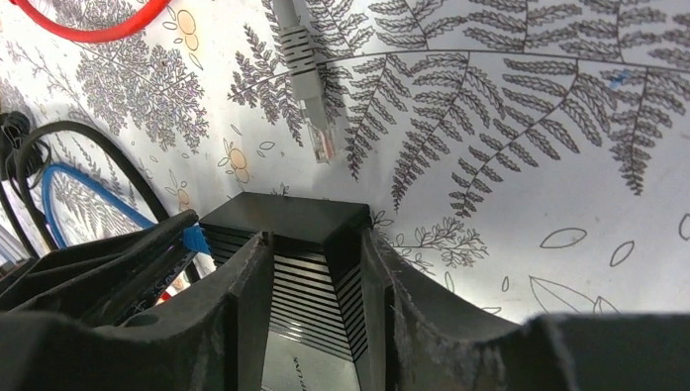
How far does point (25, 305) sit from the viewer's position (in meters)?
0.153

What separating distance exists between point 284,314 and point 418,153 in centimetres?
8.3

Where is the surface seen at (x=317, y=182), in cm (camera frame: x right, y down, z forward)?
(-1.1, -0.5, 16.4)

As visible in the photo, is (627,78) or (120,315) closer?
(627,78)

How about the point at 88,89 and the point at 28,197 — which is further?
the point at 28,197

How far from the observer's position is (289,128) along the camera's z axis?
0.161m

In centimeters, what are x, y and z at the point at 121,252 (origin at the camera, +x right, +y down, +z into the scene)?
(-10.9, 2.8, 20.1)

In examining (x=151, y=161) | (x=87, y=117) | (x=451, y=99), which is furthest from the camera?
(x=87, y=117)

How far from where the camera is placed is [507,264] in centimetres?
13.2

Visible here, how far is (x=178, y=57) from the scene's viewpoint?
7.16 inches

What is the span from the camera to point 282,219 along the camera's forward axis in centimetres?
15.7

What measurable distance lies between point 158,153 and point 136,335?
0.206 meters

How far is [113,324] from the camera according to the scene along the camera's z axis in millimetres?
176

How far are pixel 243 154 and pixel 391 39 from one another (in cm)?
8.8

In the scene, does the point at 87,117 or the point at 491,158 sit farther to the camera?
the point at 87,117

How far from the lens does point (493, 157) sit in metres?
0.120

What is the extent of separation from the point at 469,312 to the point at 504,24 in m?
0.069

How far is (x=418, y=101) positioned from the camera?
126 mm

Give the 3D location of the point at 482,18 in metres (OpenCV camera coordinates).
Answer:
(0.034, -0.044, 0.107)

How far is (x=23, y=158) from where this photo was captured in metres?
0.328

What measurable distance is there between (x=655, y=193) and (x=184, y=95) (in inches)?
6.92

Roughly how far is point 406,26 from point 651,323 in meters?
0.101

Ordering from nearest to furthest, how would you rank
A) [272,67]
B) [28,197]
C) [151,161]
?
[272,67]
[151,161]
[28,197]
